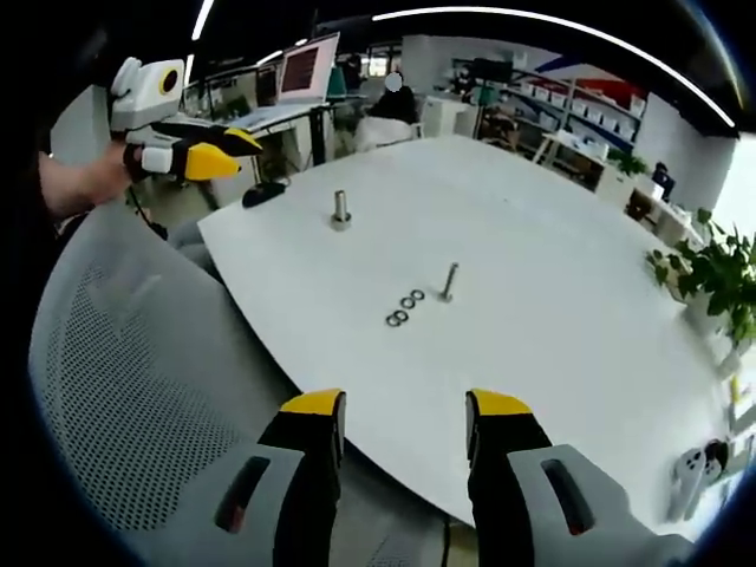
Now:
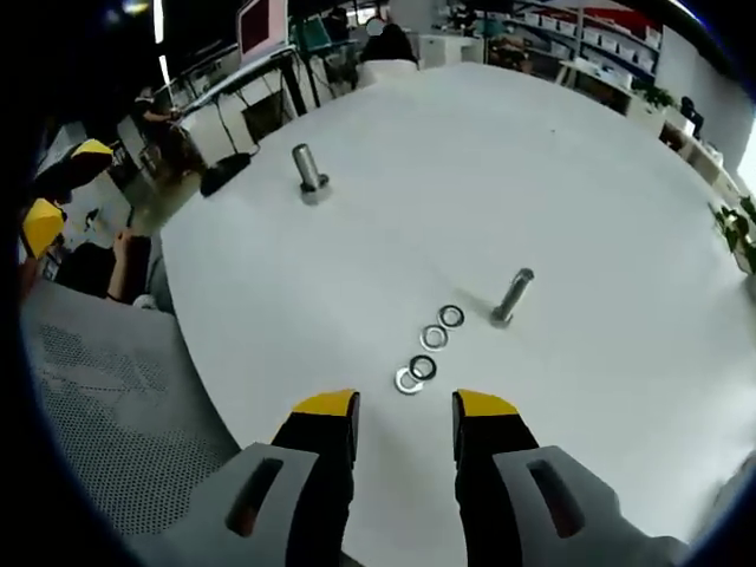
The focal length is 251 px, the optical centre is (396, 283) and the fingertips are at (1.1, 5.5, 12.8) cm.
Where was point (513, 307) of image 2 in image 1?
[451, 288]
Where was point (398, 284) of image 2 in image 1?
[389, 277]
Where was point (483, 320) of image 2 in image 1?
[435, 298]
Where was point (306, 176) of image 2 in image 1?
[339, 211]
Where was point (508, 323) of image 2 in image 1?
[450, 299]
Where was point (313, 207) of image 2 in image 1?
[339, 232]
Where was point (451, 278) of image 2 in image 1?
[419, 277]
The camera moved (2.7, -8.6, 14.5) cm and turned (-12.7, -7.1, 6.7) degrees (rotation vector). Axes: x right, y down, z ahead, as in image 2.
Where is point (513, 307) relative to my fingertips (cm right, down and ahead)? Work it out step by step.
In image 1: (451, 288)
Lens distortion: small
Without the rotation = (451, 288) rotated by (12.7, 7.1, -6.7) degrees = (483, 222)
Shift in y = 222 - 307 = -85 px
Pixels from centre = 222 - 283 = -61 px
Depth = (focal length × move down - pixels from centre × move ahead) / shift = (251 × (-8.6) - (-61) × 14.5) / (-85) = (-2158.6 - (-884.5)) / (-85) = -1274.1 / (-85) = 15.0 cm
Right of the camera ≈ 7.5 cm
Down from the camera ≈ 1.6 cm
Offset = (right, down, depth) - fingertips = (7.5, 1.6, 15.0) - (1.1, 5.5, 12.8) = (6.4, -3.9, 2.2) cm
Between the fingers? no
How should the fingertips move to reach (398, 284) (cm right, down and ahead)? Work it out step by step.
In image 1: (389, 277)
Lens distortion: small
Without the rotation = (389, 277) rotated by (12.7, 7.1, -6.7) degrees = (416, 219)
Shift in y = 219 - 284 = -65 px
Pixels from centre = 219 - 283 = -64 px
Depth = (focal length × move down - pixels from centre × move ahead) / shift = (251 × (-8.6) - (-64) × 14.5) / (-65) = (-2158.6 - (-928)) / (-65) = -1230.6 / (-65) = 18.9 cm
Right of the camera = (x - centre x) × depth / focal length = (398 - 396) × 18.9 / 251 = 0.2 cm
Down from the camera = (y - centre y) × depth / focal length = (284 - 283) × 18.9 / 251 = 0.1 cm
Offset = (right, down, depth) - fingertips = (0.2, 0.1, 18.9) - (1.1, 5.5, 12.8) = (-0.9, -5.4, 6.1) cm
Between the fingers? no
